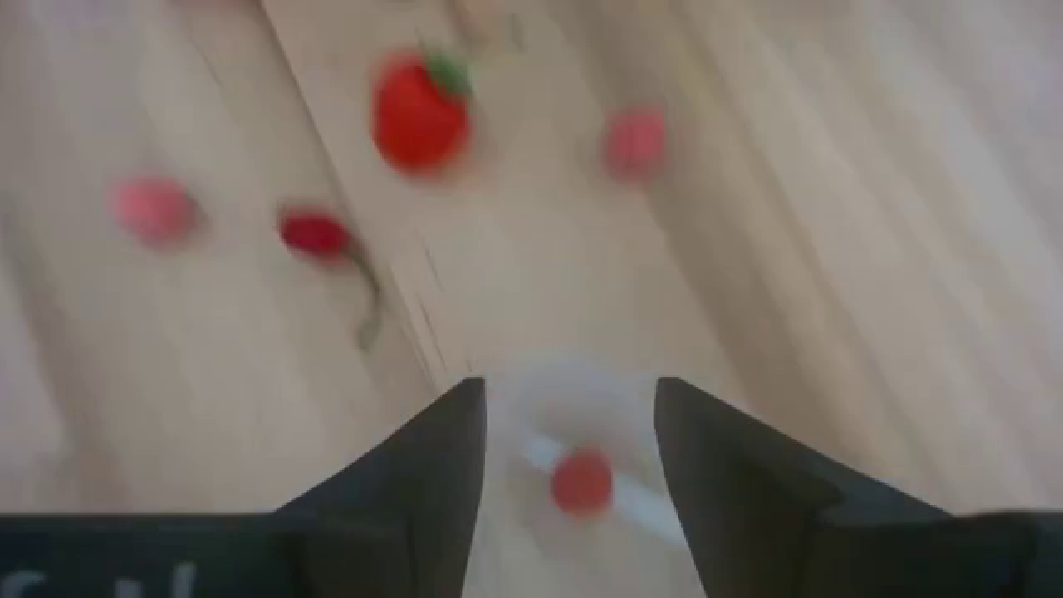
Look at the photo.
(1) Ignoring how they appear in the image, which is bigger: the red berry at (x=582, y=482) or the strawberry at (x=422, y=125)? Answer in JSON.
Solution: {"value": "strawberry"}
(2) one word, left or right: which side of the red berry at (x=582, y=482) is the strawberry at (x=422, y=125) on in the picture? Answer in JSON.
Solution: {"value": "left"}
(3) If someone slid the strawberry at (x=422, y=125) over to the red berry at (x=582, y=482), would it travel up or down in the frame? Answer in JSON.
Solution: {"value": "down"}
